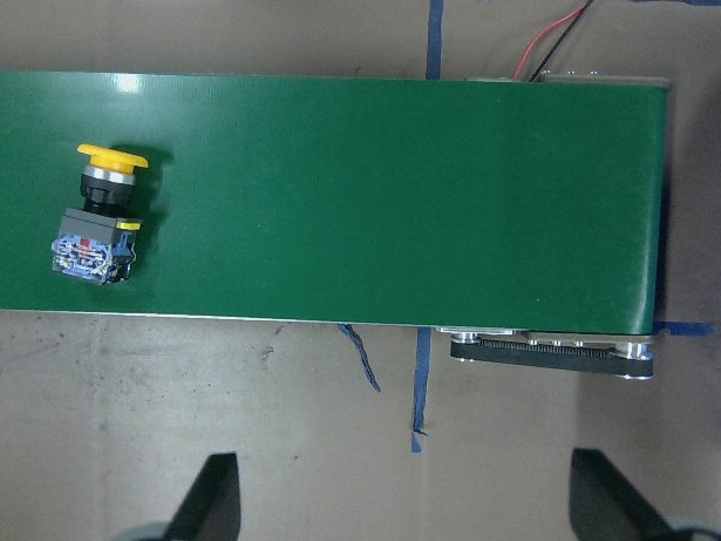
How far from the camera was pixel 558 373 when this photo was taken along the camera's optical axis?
1.355ft

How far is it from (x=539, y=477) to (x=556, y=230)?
0.664 ft

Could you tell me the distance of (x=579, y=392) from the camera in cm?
41.4

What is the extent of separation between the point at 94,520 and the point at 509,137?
42.4 centimetres

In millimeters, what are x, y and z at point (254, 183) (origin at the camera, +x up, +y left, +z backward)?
(54, 66, -339)

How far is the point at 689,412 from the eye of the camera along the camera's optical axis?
411 millimetres

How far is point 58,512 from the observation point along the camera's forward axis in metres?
0.433

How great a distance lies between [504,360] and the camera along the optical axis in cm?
35.7

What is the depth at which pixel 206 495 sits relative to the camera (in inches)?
4.80

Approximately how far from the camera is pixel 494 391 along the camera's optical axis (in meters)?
0.416

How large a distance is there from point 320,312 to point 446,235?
9.2 cm

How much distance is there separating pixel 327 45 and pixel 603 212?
0.743ft

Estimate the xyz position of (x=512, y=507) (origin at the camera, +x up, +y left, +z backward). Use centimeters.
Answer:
(-18.3, -11.8, -42.1)

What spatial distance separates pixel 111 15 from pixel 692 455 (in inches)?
21.60

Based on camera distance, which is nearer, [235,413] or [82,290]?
[82,290]

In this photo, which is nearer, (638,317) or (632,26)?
(638,317)

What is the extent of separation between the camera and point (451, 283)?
0.338 m

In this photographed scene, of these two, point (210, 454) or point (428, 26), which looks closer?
point (428, 26)

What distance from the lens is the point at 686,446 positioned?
413 mm

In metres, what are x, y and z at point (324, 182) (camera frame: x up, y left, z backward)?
(0.054, 0.023, -0.338)

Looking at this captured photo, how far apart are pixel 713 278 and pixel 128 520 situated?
487 millimetres
